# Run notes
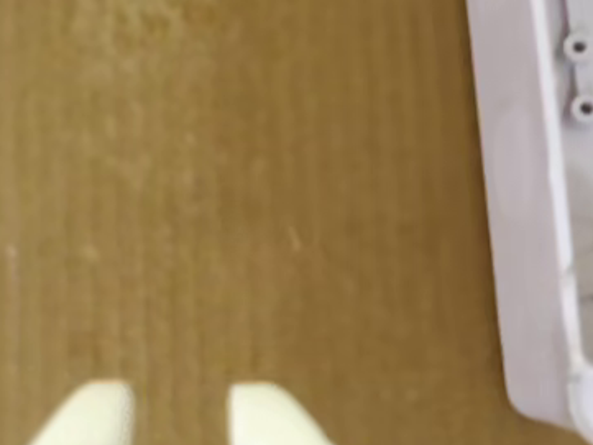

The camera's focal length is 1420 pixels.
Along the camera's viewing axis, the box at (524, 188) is twenty centimetres out.
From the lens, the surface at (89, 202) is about twenty-four centimetres away.
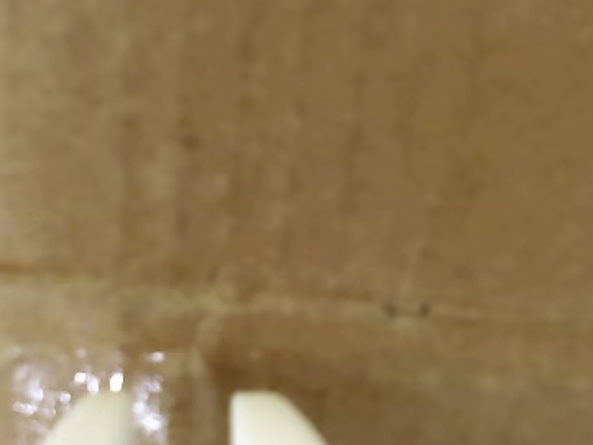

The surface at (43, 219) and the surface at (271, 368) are two centimetres apart.
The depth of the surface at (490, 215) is eleven centimetres.
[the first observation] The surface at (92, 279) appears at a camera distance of twenty-four centimetres.
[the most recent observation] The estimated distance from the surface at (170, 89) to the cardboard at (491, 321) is three centimetres.
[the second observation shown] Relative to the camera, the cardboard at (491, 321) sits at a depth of eleven centimetres.
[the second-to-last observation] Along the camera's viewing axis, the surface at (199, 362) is twenty-three centimetres out.
